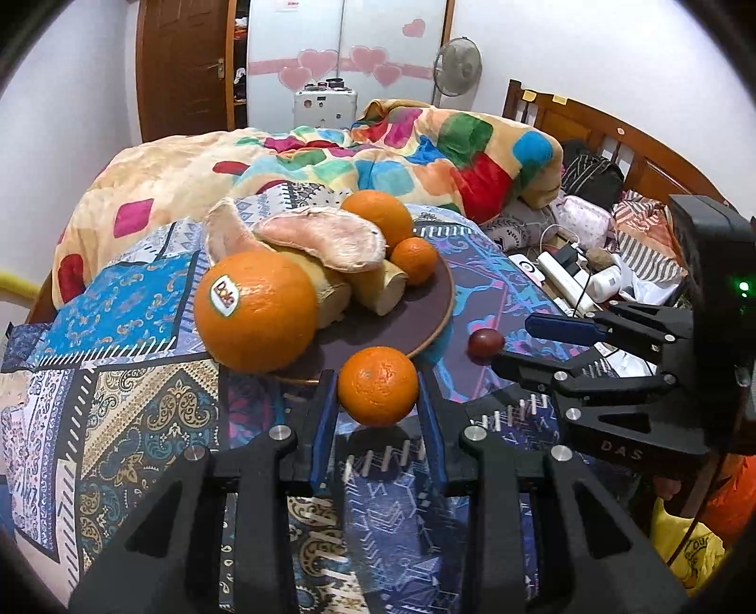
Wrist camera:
[request] Judging by true size rather than image size, which is smaller: the plum or the Dole sticker? Format: JSON
[reply] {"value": "Dole sticker"}
[request] left or right: which way should the Dole sticker move to be centred horizontally in the shot? Format: JSON
[reply] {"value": "right"}
[request] Which is it for the Dole sticker to reach the brown plate located at <439, 302>: farther from the camera, or closer to it? Format: JSON
[reply] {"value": "farther"}
